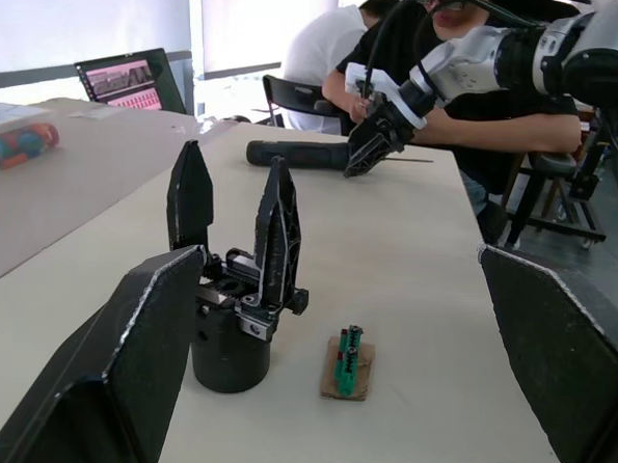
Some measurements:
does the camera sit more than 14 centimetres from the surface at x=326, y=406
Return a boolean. True
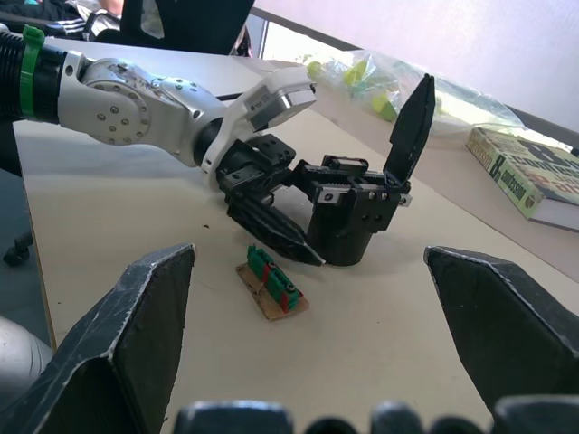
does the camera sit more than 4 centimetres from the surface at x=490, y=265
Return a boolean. True
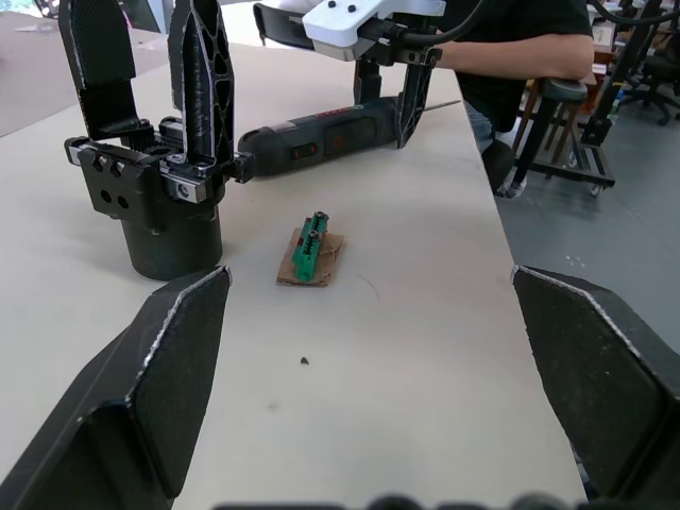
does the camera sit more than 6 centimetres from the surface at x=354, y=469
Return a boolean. True
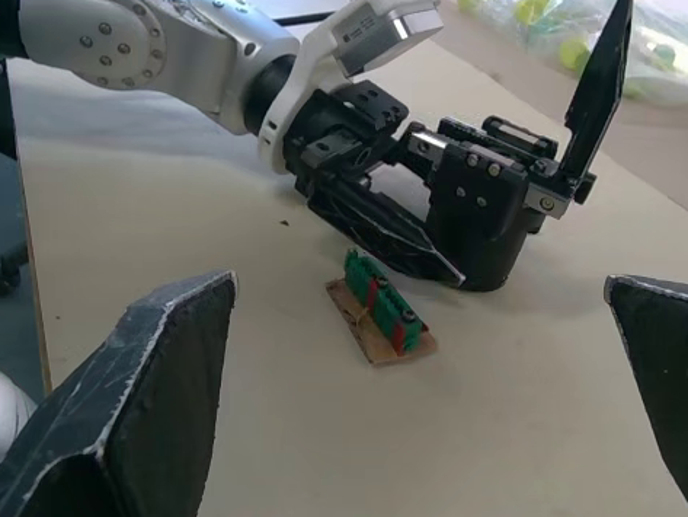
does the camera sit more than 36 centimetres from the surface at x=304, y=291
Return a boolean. False
